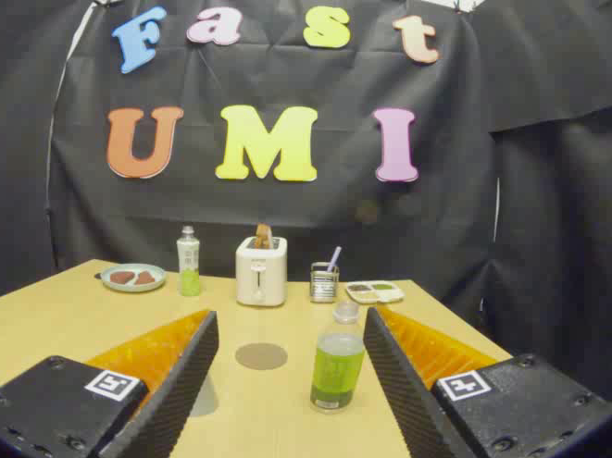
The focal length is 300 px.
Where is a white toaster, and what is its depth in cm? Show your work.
Pixel: (261, 271)
Endpoints: (235, 270), (285, 271)
Span in pixels = √((285 − 235)² + (271 − 270)²) = 50 px
Physical span ≈ 11.9 cm
Distance from the camera = focal length × physical span / span in pixels = 300 × 11.9 / 50 = 71.4 cm
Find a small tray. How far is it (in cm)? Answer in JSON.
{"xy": [374, 291], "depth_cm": 75.3}
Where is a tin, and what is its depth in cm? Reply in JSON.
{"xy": [324, 282], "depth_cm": 72.2}
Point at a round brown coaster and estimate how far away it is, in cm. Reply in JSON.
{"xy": [261, 356], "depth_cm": 43.5}
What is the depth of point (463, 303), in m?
0.979
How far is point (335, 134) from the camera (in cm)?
101.8
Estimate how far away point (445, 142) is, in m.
1.028
